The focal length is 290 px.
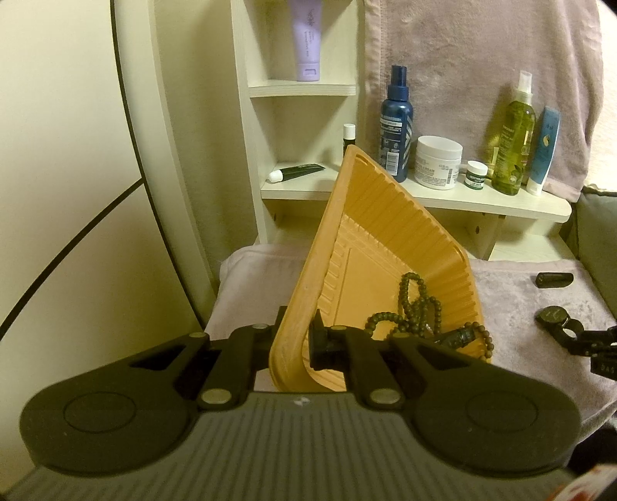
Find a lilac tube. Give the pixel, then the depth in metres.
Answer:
(307,39), 0.269 metres

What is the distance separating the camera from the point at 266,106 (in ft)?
1.140

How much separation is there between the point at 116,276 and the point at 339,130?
15.64 inches

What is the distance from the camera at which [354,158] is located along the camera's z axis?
270 mm

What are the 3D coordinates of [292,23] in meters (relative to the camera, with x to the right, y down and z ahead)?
(-0.010, -0.257, 0.258)

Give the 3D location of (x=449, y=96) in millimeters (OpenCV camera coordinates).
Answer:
(203, -205, 315)

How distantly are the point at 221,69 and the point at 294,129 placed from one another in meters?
0.145

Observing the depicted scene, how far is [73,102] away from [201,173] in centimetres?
25.3

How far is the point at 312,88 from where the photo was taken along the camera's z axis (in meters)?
0.275

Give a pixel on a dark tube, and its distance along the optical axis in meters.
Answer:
[297,172], 0.382 meters

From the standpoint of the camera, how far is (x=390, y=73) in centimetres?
29.2

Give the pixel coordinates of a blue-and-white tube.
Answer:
(544, 150)

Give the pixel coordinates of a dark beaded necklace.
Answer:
[417,308]

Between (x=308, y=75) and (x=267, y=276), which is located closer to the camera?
(x=308, y=75)

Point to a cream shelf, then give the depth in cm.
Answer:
(444, 200), 33.2 cm

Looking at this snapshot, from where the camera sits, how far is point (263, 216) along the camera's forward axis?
392 millimetres

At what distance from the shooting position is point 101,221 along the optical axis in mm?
335

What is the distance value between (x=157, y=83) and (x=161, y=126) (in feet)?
0.227

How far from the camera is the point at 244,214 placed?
0.504 meters

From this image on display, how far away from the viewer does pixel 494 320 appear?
0.934 ft

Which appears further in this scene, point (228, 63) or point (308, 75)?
point (228, 63)

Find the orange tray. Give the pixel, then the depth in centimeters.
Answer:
(370, 216), 32.1 centimeters

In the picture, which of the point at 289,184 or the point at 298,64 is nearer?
the point at 298,64
